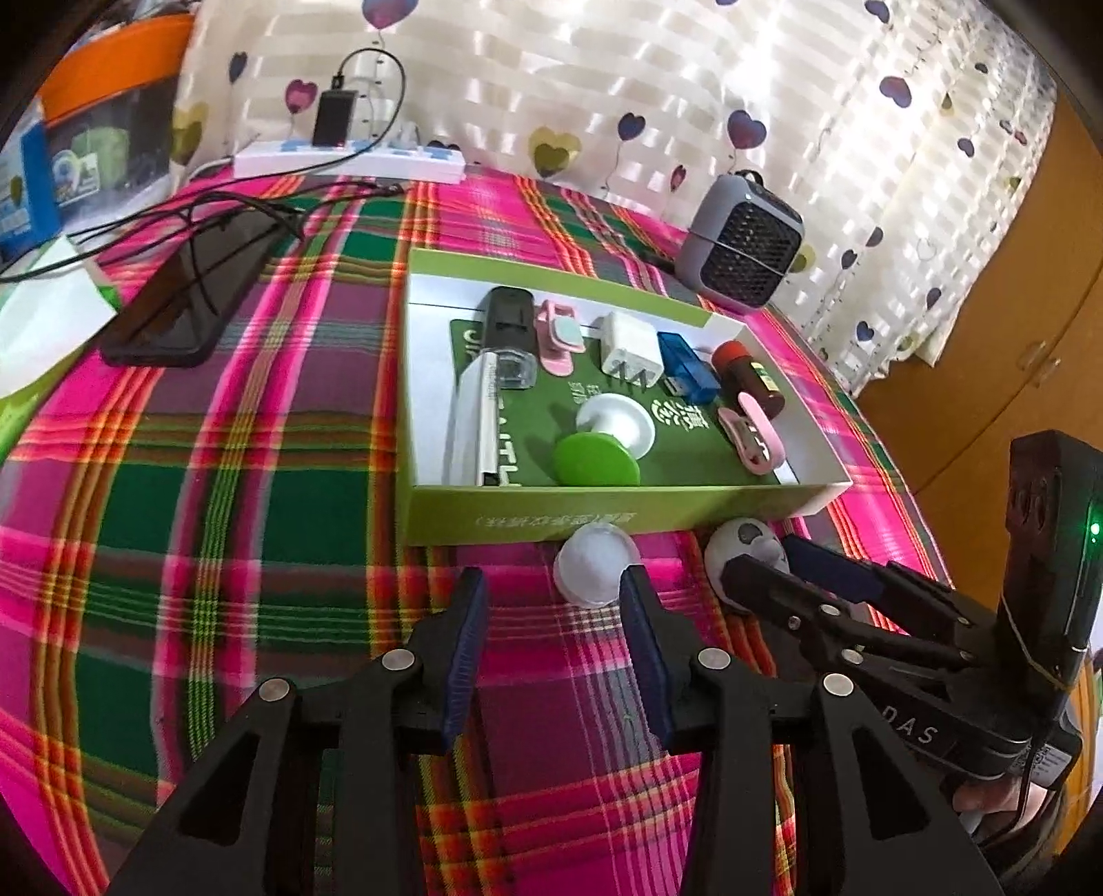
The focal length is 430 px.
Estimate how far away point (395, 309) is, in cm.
20.4
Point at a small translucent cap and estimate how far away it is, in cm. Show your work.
Position in the image: (597, 564)
Edges: (570, 603), (618, 528)
Size in the image = √((618 - 570)² + (603 - 528)²) = 89 px
True size ≈ 3.1 cm
Distance = focal length × true size / size in the image = 430 × 3.1 / 89 = 15.0 cm
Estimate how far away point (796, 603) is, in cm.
12.5
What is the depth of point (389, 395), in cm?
16.9
